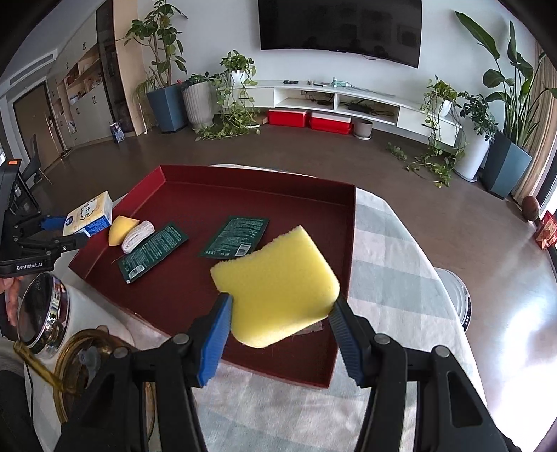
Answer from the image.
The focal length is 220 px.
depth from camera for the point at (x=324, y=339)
Approximately 0.6 feet

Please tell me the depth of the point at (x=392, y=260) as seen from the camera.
Approximately 0.8 feet

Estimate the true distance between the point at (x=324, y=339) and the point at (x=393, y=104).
Approximately 5.3 feet

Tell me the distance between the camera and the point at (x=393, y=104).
Approximately 4.0 feet

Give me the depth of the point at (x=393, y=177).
Approximately 4.0 feet

